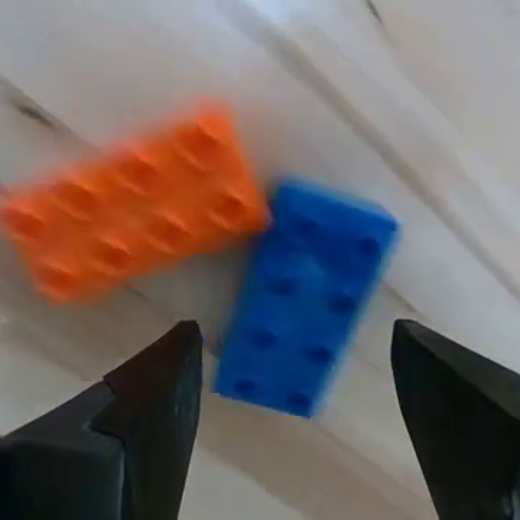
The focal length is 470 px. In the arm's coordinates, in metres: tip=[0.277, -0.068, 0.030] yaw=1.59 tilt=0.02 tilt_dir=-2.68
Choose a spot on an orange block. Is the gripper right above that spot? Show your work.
Orange block: pixel (148, 207)
Going straight down, the gripper lands at: (287, 307)
Error right in the image ≈ -0.036 m
Error up in the image ≈ 0.028 m
Image right, in the arm's axes = (cos(yaw), sin(yaw)) = (cos(1.59), sin(1.59)) = (-0.019, 1.000)
Image up, in the arm's axes = (-sin(yaw), cos(yaw)) = (-1.000, -0.019)
Move = error right × image right + error up × image up = -0.036 × (-0.019, 1.000) + 0.028 × (-1.000, -0.019) = (-0.027, -0.037) m
Target = tip + move = (0.277, -0.068) + (-0.027, -0.037) = (0.250, -0.105) m
Distance to move = √((-0.027)² + (-0.037)²) = 0.046 m
Lined up (within 0.02 m)? 0.046 ≥ 0.02, so no
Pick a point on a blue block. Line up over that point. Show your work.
Blue block: pixel (324, 246)
Going straight down, the gripper lands at: (287, 307)
Error right in the image ≈ 0.009 m
Error up in the image ≈ 0.017 m
Image right, in the arm's axes = (cos(yaw), sin(yaw)) = (cos(1.59), sin(1.59)) = (-0.019, 1.000)
Image up, in the arm's axes = (-sin(yaw), cos(yaw)) = (-1.000, -0.019)
Move = error right × image right + error up × image up = 0.009 × (-0.019, 1.000) + 0.017 × (-1.000, -0.019) = (-0.017, 0.009) m
Target = tip + move = (0.277, -0.068) + (-0.017, 0.009) = (0.260, -0.059) m
Distance to move = √((-0.017)² + 0.009²) = 0.019 m
Lined up before moving (within 0.02 m)? 0.019 < 0.02, so yes
